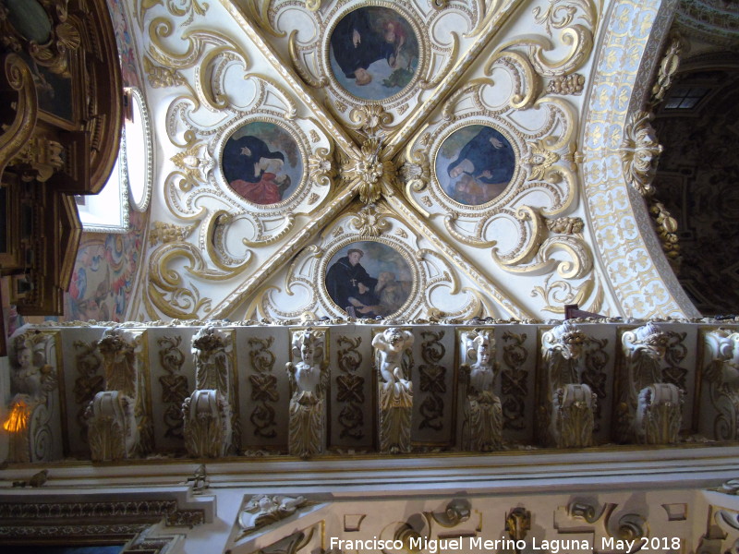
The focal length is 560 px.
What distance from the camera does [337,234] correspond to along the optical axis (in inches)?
408

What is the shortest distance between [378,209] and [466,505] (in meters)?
6.62

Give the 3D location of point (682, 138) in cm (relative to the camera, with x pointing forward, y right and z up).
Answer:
(1159, 644, 287)

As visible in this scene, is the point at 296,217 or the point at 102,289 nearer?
the point at 102,289

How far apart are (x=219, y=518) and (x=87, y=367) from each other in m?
2.32

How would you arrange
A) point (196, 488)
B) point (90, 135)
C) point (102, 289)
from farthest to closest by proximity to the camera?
point (102, 289), point (90, 135), point (196, 488)

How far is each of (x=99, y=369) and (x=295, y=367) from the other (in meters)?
2.02

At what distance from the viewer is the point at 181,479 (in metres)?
4.87

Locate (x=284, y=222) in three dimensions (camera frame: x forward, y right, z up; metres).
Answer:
(10.27, -1.54, 0.99)

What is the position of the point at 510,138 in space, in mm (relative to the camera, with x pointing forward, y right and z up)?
(9930, 2487, 2454)

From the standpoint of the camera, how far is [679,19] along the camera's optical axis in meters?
8.79

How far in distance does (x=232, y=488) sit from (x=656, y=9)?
28.1 ft

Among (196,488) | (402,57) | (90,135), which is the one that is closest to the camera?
(196,488)

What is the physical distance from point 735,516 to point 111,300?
8108 mm

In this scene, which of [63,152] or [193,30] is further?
[193,30]

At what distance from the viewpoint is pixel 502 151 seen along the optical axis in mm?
10000

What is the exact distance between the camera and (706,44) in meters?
9.25

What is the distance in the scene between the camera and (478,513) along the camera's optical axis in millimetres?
4777

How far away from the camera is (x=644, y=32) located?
854 centimetres

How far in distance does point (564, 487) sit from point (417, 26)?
7901 mm

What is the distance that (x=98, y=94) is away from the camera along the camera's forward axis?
584 centimetres

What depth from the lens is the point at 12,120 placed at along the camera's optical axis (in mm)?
4422

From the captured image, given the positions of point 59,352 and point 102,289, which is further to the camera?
point 102,289
